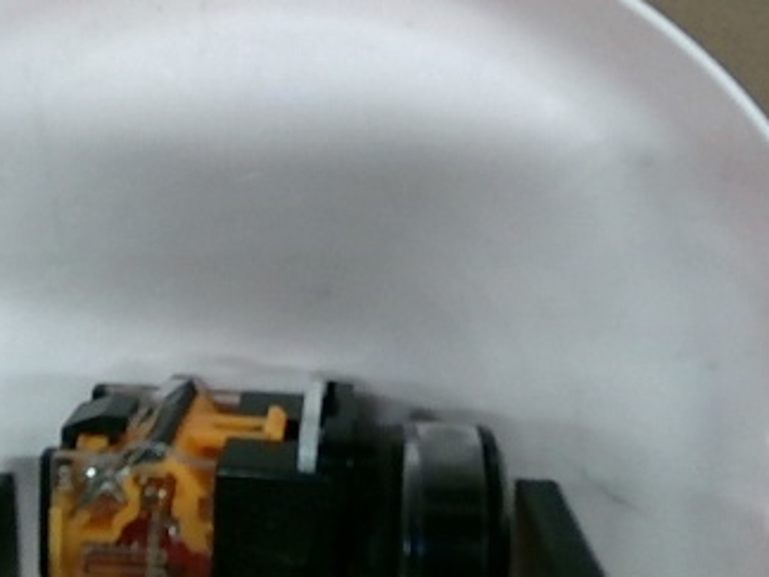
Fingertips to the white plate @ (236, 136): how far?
The white plate is 6.8 cm away.
